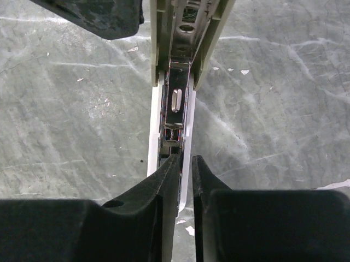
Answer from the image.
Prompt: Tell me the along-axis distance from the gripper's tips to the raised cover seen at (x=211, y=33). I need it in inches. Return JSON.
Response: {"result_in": 0.5}

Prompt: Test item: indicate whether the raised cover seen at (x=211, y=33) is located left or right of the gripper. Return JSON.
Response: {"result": "right"}

